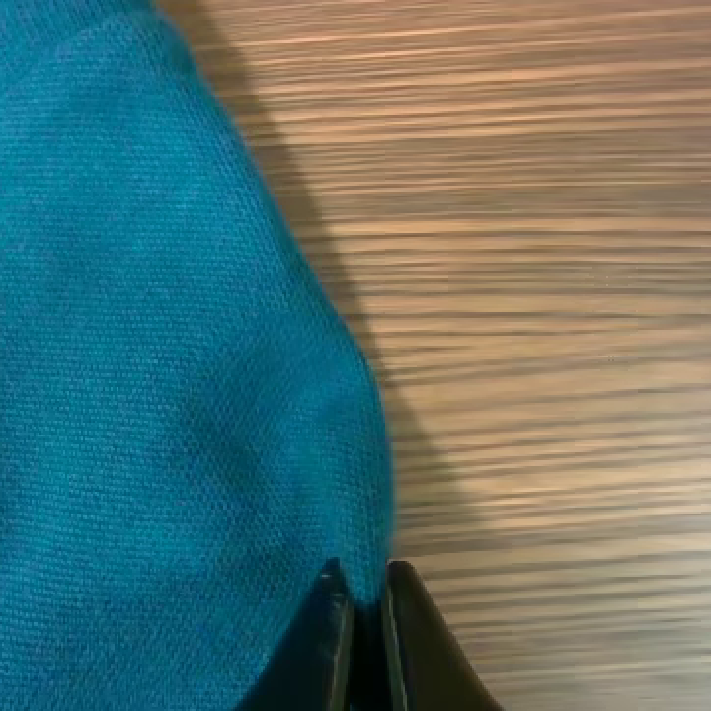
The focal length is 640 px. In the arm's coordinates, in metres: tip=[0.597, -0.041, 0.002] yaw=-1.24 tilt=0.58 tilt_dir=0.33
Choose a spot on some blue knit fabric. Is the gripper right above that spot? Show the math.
Blue knit fabric: pixel (72, 451)
Spot straight below the gripper: (378, 581)
Gap right in the picture ≈ -0.050 m
Gap up in the picture ≈ 0.019 m
Picture right, in the arm's axes = (cos(yaw), sin(yaw)) = (cos(-1.24), sin(-1.24)) = (0.325, -0.946)
Picture up, in the arm's axes = (-sin(yaw), cos(yaw)) = (0.946, 0.325)
Move = gap right * picture right + gap up * picture up = -0.050 * (0.325, -0.946) + 0.019 * (0.946, 0.325) = (0.002, 0.053) m
Goal = tip + move = (0.597, -0.041) + (0.002, 0.053) = (0.599, 0.012) m
Length of the move = sqrt(0.002^2 + 0.053^2) = 0.053 m
Lined up (within 0.02 m)? 0.053 >= 0.02, so no
